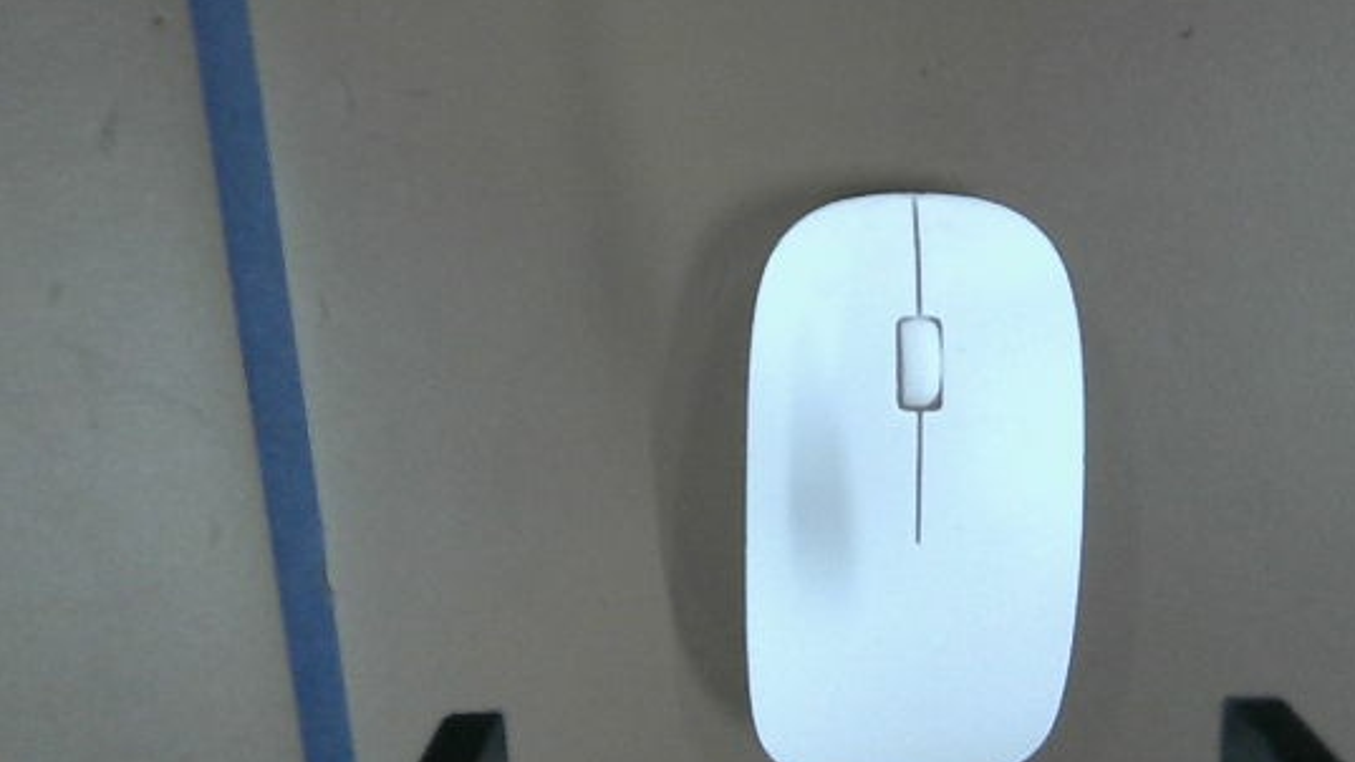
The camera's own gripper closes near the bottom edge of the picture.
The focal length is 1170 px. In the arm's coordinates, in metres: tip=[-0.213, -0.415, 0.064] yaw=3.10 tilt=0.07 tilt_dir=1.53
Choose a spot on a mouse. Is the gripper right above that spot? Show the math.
Mouse: at (912, 536)
Spot straight below the gripper: (839, 596)
Error right in the image ≈ 0.013 m
Error up in the image ≈ 0.012 m
Image right, in the arm's axes = (cos(yaw), sin(yaw)) = (cos(3.10), sin(3.10)) = (-0.999, 0.042)
Image up, in the arm's axes = (-sin(yaw), cos(yaw)) = (-0.042, -0.999)
Move = error right × image right + error up × image up = 0.013 × (-0.999, 0.042) + 0.012 × (-0.042, -0.999) = (-0.013, -0.011) m
Target = tip + move = (-0.213, -0.415) + (-0.013, -0.011) = (-0.226, -0.426) m
Length of the move = √((-0.013)² + (-0.011)²) = 0.017 m
Lined up (within 0.02 m)? 0.017 < 0.02, so yes
